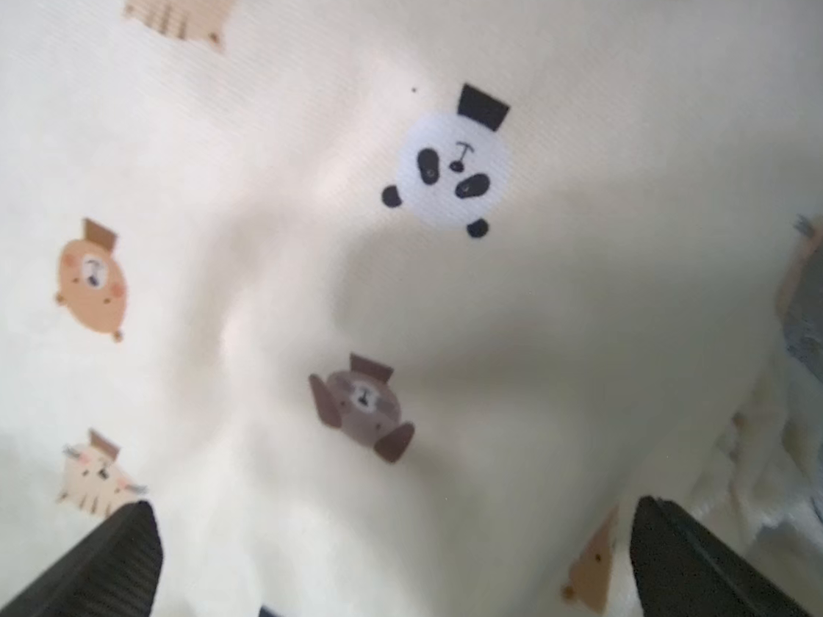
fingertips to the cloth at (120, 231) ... 9.8 centimeters
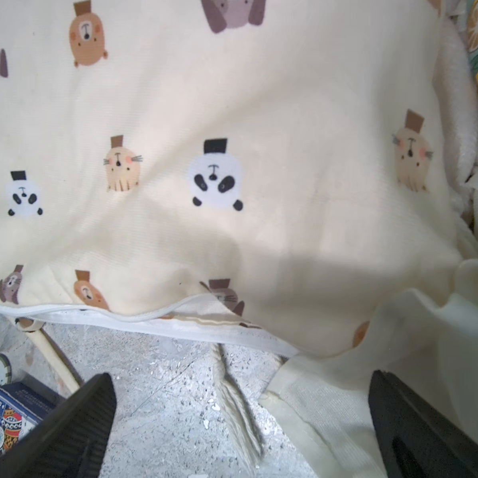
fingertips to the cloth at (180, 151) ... 10.8 centimeters
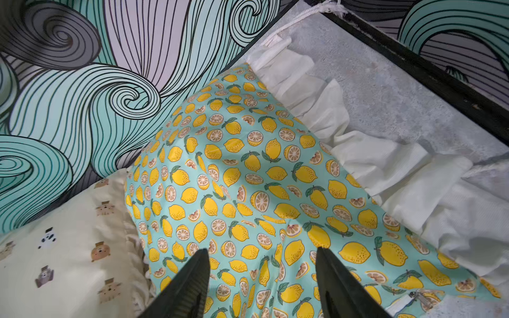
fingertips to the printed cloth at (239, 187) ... 11.8 centimeters
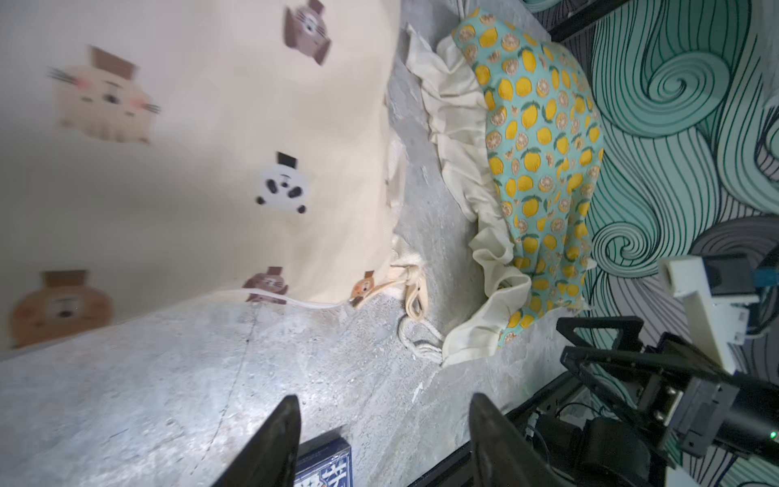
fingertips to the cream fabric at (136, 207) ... 14.1 centimeters
